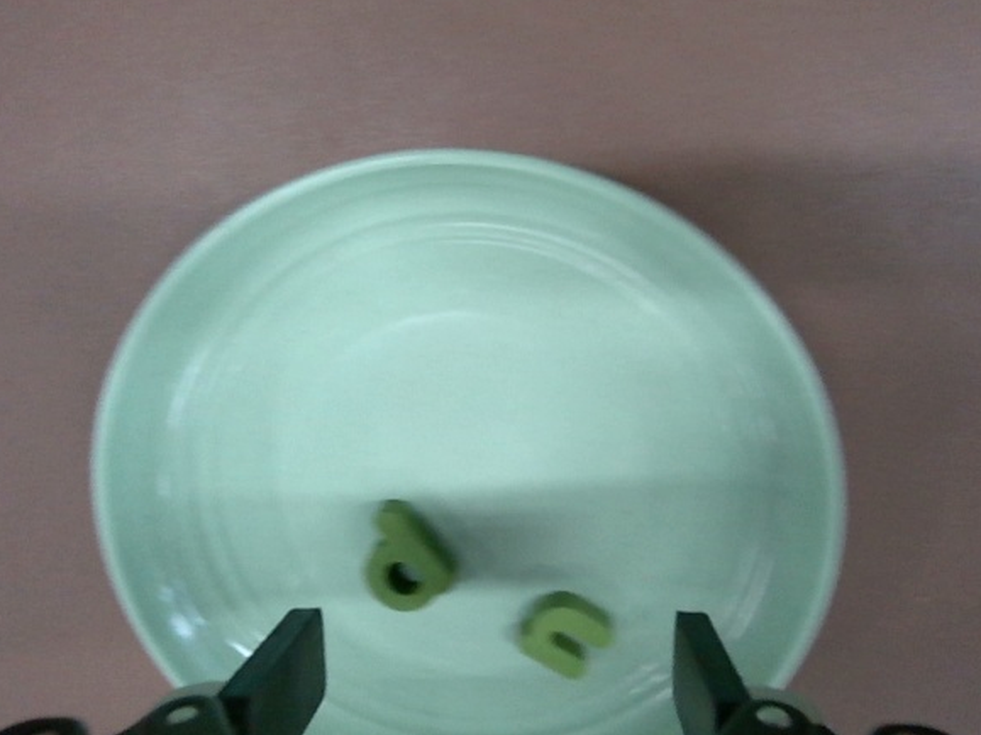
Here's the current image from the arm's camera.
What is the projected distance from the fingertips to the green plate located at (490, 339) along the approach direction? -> 2.6 cm
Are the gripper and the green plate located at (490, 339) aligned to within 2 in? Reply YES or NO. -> NO
